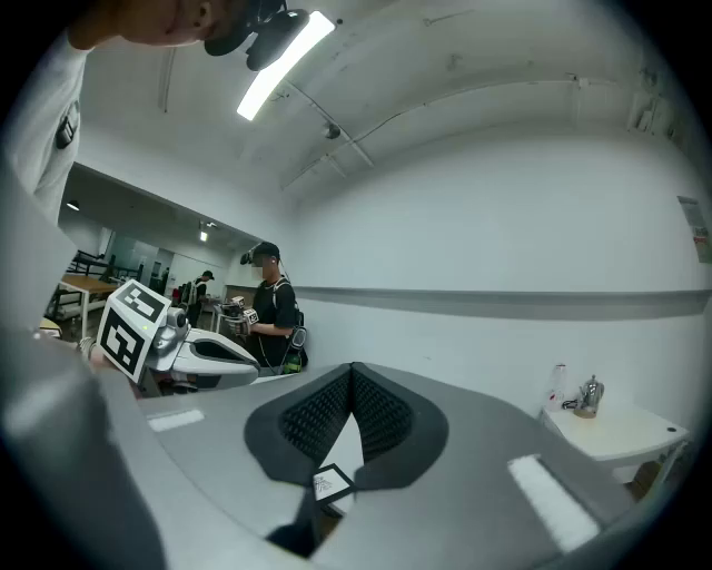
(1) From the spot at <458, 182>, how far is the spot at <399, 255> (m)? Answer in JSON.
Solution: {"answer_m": 0.81}
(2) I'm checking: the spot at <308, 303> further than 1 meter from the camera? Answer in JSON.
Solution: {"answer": true}
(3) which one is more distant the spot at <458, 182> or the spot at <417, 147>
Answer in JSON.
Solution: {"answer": "spot at <417, 147>"}
